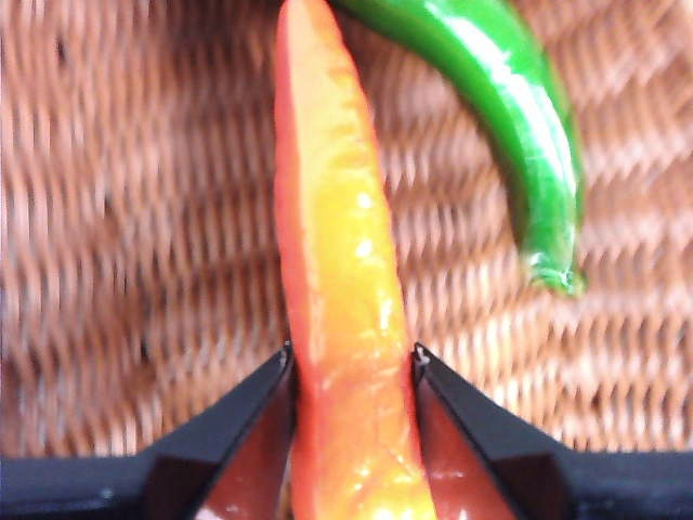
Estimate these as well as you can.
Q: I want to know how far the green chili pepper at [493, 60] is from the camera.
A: 0.150 metres
